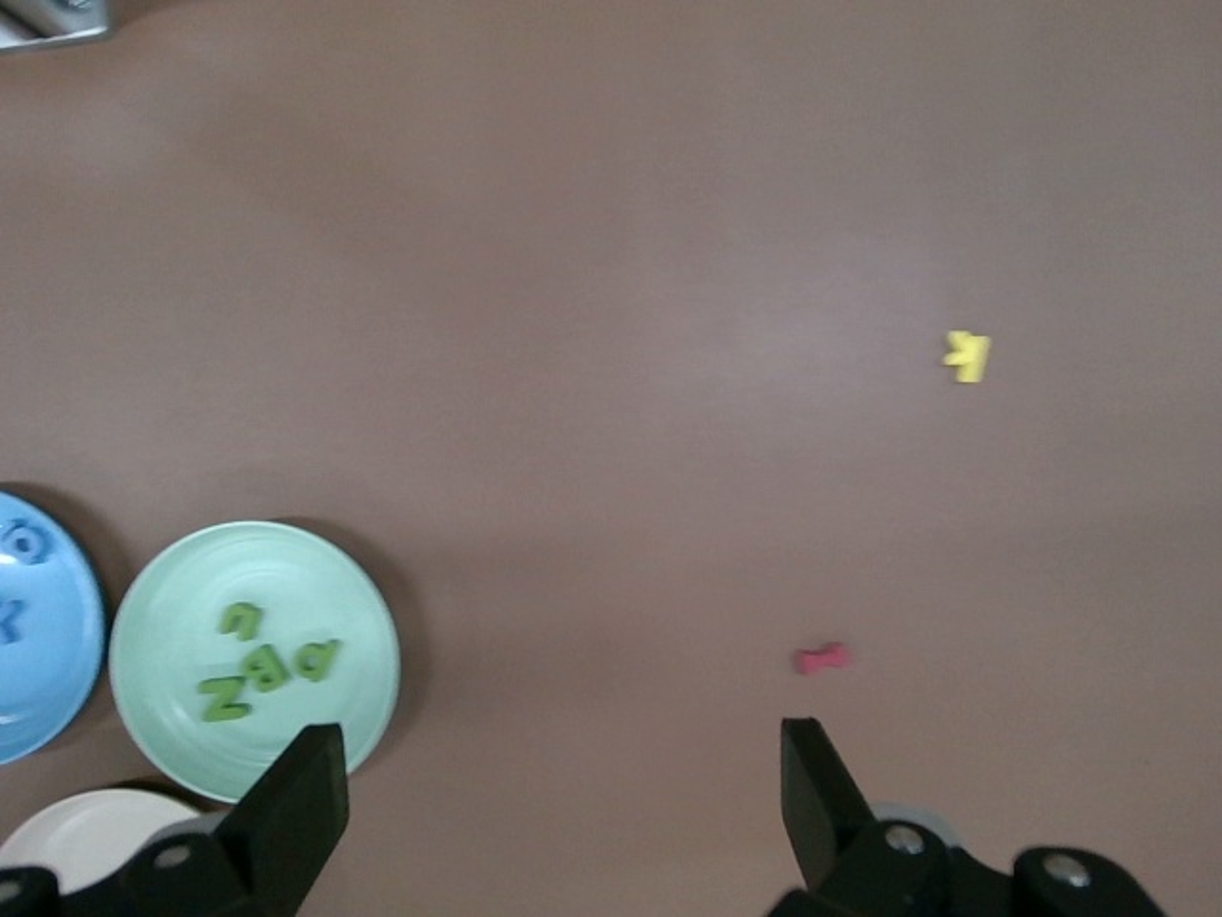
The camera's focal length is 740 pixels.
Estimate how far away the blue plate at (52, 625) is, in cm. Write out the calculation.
Physical span ≈ 15.4 cm
Edge pixels: (52, 520), (52, 738)
Apparent span = 738 - 520 = 218 px
Depth = focal length · physical span / apparent span = 740 · 15.4 / 218 = 52.3 cm
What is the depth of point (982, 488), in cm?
52.4
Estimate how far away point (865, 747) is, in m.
0.532
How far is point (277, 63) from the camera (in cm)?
51.5
